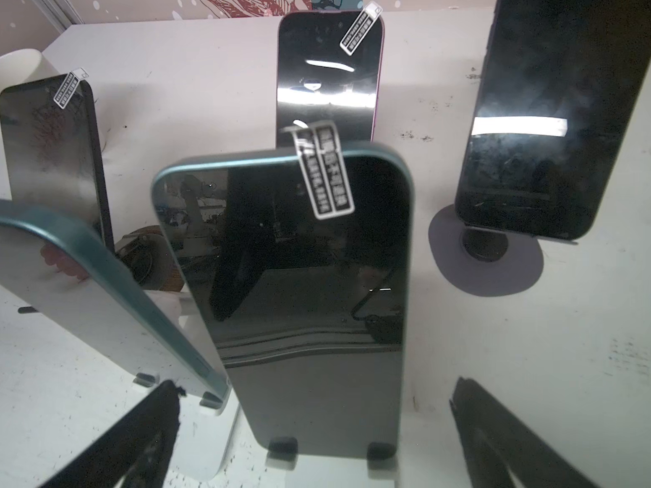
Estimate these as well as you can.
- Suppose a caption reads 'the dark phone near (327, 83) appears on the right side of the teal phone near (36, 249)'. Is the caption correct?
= yes
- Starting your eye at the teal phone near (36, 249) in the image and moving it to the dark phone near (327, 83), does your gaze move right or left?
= right
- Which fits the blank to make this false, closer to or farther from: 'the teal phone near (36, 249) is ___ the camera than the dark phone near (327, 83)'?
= farther from
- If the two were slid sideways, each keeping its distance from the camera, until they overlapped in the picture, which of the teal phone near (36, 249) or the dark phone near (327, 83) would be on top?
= the teal phone
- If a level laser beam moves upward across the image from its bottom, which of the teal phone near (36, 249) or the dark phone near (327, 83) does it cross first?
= the teal phone
